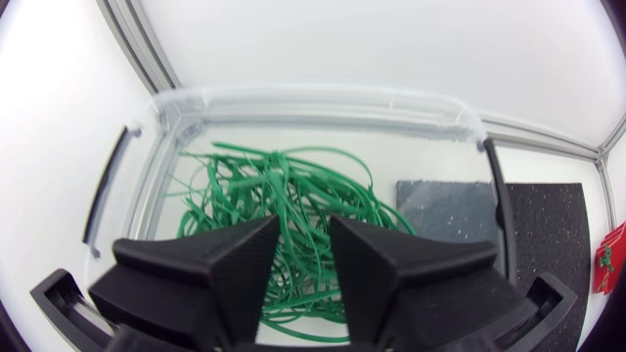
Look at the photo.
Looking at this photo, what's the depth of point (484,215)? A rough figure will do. 24 centimeters
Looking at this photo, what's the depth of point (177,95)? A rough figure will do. 33 centimeters
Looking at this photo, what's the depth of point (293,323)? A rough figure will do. 21 centimeters
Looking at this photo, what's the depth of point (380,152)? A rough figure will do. 33 centimeters
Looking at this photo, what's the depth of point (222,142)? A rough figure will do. 37 centimeters
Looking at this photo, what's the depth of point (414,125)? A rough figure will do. 32 centimeters
